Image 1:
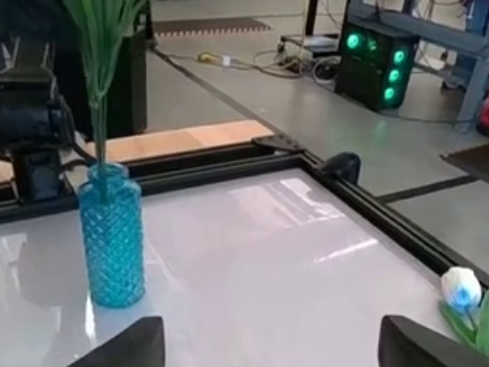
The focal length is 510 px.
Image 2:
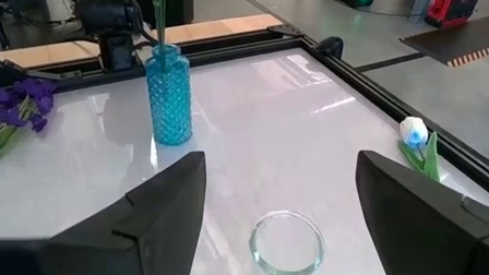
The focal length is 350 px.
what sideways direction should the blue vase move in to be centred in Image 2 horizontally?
right
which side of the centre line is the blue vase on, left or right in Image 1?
left
